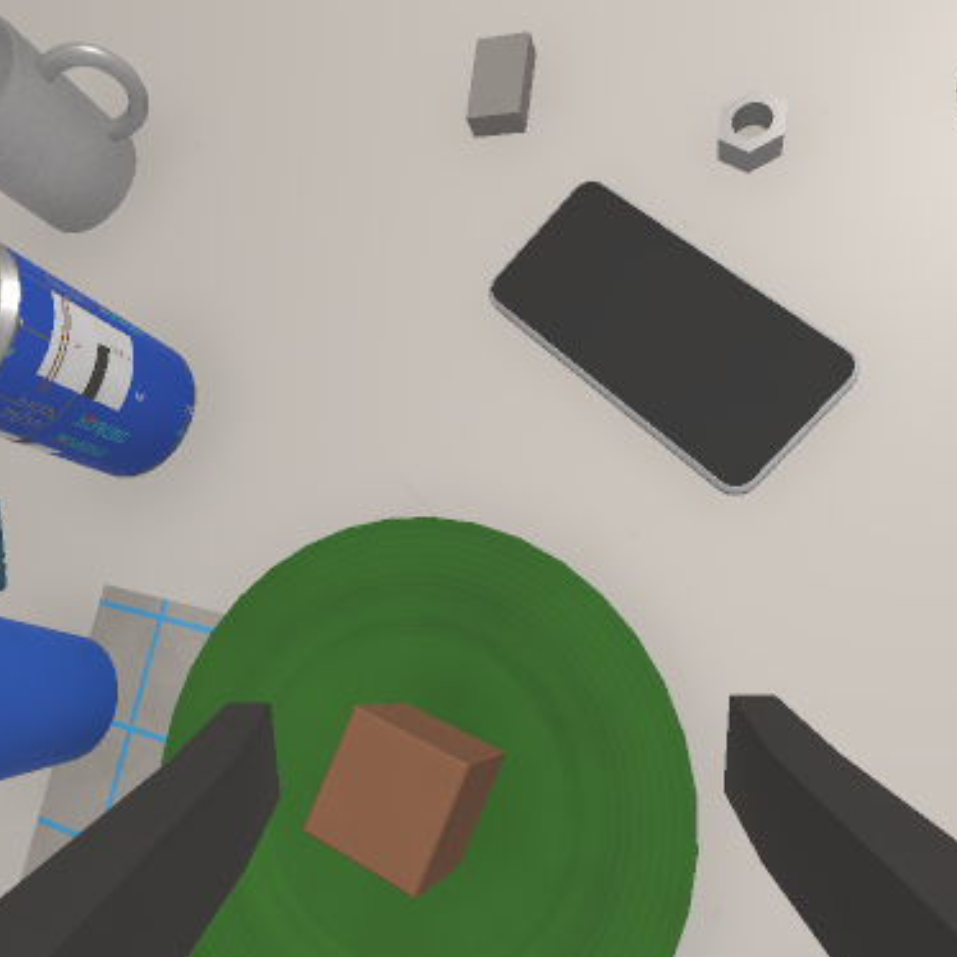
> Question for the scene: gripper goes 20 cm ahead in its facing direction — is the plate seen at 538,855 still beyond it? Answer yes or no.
no
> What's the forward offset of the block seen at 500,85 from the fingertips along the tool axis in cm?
Around 28.9 cm to go.
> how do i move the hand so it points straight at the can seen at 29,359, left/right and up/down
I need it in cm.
About 18.3 cm left and 5.5 cm up.
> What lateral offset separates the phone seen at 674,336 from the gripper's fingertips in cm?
Looks like 7.3 cm right.
